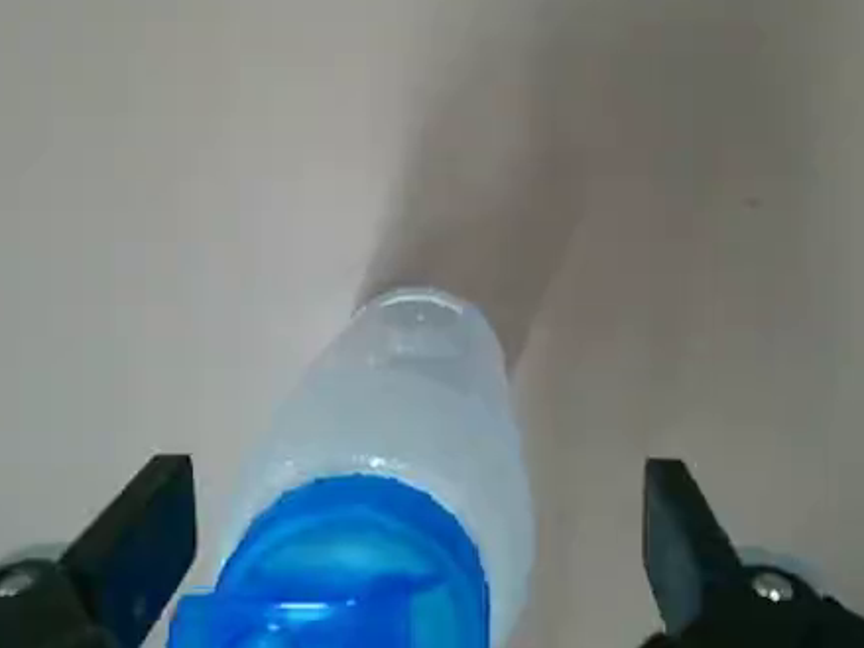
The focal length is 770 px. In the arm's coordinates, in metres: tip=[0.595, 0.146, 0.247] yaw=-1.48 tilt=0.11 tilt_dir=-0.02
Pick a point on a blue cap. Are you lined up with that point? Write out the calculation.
Blue cap: at (353, 583)
Spot straight below the gripper: (441, 365)
Offset right in the picture ≈ -0.014 m
Offset up in the picture ≈ -0.022 m
Picture right, in the arm's axes = (cos(yaw), sin(yaw)) = (cos(-1.48), sin(-1.48)) = (0.091, -0.996)
Picture up, in the arm's axes = (-sin(yaw), cos(yaw)) = (0.996, 0.091)
Move = offset right × picture right + offset up × picture up = -0.014 × (0.091, -0.996) + (-0.022) × (0.996, 0.091) = (-0.023, 0.012) m
Target = tip + move = (0.595, 0.146) + (-0.023, 0.012) = (0.572, 0.158) m
Length of the move = √((-0.023)² + 0.012²) = 0.026 m
Lined up (within 0.02 m)? 0.026 ≥ 0.02, so no
